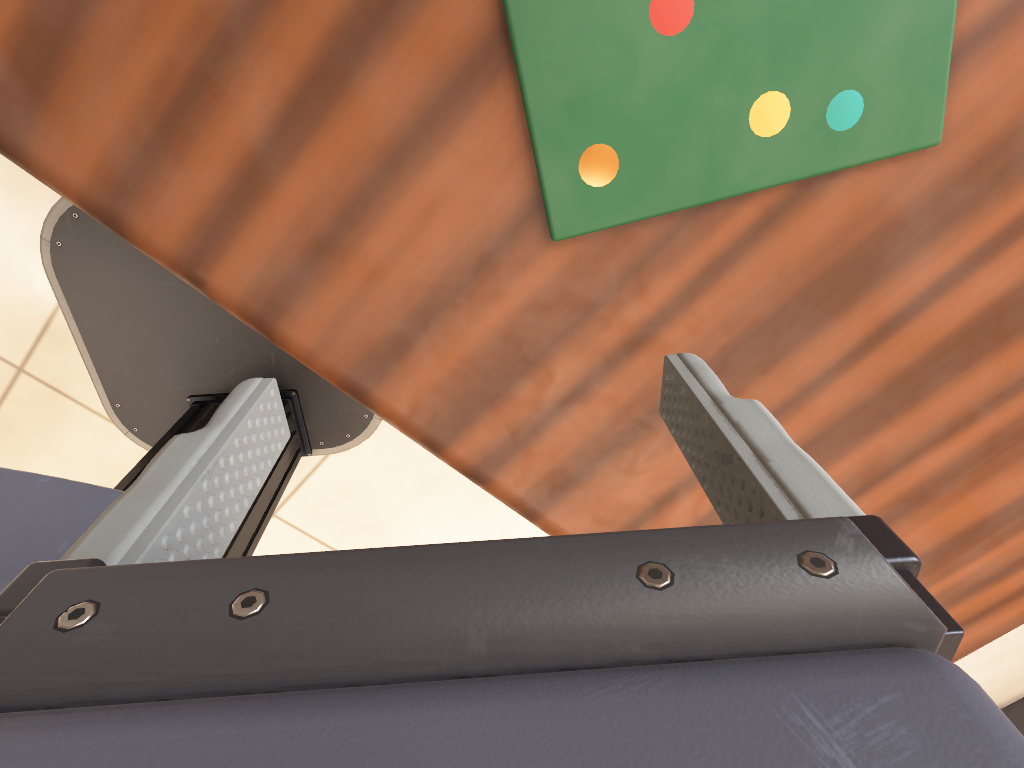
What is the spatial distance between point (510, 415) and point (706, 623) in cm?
28.0

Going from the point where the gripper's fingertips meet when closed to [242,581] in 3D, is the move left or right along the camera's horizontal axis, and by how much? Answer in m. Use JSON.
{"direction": "left", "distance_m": 0.024}

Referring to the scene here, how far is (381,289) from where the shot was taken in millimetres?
301

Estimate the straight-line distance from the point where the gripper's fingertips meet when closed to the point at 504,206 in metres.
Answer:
0.154

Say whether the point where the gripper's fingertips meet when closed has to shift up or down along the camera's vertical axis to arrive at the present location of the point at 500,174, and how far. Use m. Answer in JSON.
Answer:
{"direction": "up", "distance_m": 0.108}

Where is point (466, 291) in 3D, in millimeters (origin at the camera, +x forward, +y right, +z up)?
(304, -25, 51)

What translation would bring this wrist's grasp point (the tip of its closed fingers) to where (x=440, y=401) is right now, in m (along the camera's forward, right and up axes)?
(0.171, -0.032, -0.007)

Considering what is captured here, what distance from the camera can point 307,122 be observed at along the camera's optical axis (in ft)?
0.861

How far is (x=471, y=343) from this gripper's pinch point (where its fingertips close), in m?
0.158

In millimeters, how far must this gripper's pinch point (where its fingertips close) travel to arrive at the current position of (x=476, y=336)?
156

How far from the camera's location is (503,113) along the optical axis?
265 millimetres

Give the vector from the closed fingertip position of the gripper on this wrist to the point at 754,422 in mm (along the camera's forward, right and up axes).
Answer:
(-40, 65, -5)

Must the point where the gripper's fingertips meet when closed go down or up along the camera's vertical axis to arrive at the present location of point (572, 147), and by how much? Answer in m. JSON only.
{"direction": "up", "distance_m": 0.118}

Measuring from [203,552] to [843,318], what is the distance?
339 mm

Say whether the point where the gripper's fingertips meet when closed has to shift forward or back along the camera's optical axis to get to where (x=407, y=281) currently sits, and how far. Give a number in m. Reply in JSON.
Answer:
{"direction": "forward", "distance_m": 0.136}

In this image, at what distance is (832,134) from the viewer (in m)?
0.271

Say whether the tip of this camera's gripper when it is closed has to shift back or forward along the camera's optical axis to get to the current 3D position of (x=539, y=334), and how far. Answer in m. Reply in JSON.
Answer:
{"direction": "forward", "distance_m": 0.154}

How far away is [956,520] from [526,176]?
393 millimetres

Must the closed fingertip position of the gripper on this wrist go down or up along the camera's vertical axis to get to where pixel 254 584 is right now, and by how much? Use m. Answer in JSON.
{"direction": "down", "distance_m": 0.022}

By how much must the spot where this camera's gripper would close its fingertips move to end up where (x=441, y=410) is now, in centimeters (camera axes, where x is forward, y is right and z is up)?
(17.4, -3.2, -1.3)
